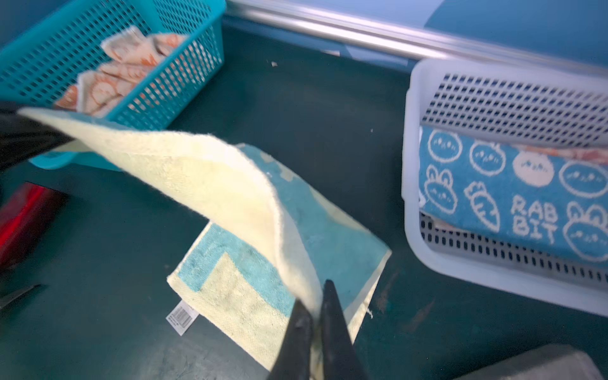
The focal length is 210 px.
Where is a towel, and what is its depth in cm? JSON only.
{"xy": [528, 198], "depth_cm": 27.4}
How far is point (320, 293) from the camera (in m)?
0.08
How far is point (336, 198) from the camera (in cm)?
33.1
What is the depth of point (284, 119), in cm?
39.0
